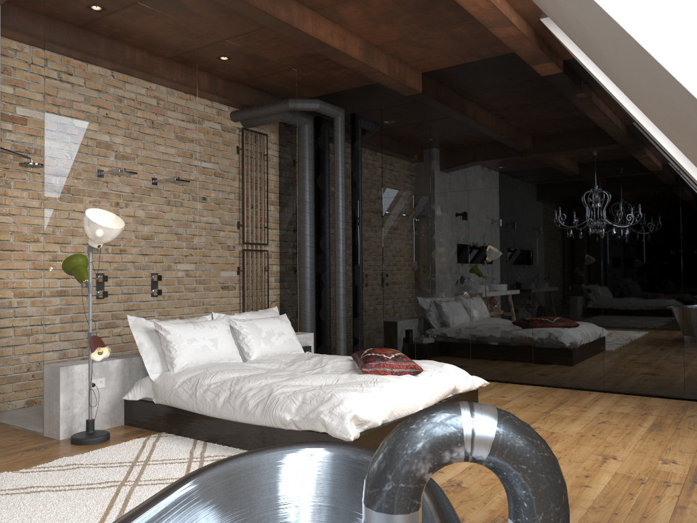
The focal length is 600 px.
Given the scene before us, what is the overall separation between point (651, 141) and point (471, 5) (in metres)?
2.25

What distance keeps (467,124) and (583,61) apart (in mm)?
1817

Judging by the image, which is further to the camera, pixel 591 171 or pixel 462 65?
pixel 462 65

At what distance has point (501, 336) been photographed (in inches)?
244

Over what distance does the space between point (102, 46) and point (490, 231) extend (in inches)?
157

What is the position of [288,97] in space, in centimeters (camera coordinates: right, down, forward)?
(-64, -177, 652)

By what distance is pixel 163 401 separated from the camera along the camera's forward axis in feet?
14.0

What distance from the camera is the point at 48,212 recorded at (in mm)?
4302

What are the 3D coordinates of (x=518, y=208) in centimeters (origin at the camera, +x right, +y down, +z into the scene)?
(172, -53, 612)

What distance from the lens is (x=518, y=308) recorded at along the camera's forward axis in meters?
6.10

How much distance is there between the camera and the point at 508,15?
4624 mm

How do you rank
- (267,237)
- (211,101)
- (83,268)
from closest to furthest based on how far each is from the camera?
(83,268) < (211,101) < (267,237)

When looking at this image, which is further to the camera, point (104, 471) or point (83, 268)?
point (83, 268)

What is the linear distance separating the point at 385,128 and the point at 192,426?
4228 mm

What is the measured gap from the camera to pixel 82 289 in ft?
14.8

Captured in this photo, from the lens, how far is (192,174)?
17.7 feet

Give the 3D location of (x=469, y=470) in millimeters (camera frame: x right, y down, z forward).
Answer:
(683, 1179, 3410)

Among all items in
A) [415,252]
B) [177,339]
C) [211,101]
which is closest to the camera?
[177,339]

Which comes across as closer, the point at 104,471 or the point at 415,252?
the point at 104,471

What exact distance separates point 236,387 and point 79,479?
1.07 metres

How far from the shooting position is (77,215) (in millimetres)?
4484

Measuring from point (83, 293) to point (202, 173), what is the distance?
1.57 m

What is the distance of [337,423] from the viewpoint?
3.34 meters
